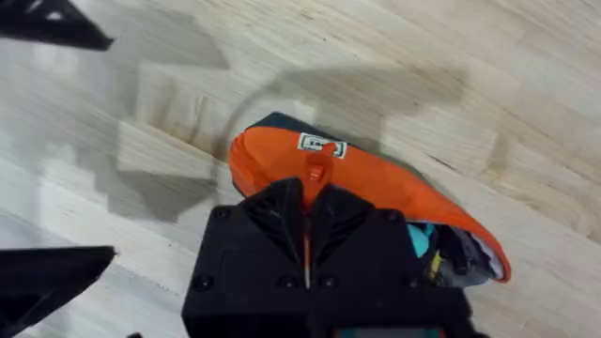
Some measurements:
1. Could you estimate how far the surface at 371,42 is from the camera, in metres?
0.294 m.
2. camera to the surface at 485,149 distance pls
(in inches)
12.0 in.
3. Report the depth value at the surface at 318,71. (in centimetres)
29.9 cm.
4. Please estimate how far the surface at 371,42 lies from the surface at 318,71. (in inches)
2.0 in.
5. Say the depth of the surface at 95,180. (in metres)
0.318 m.
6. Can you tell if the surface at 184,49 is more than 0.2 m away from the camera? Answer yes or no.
Yes.
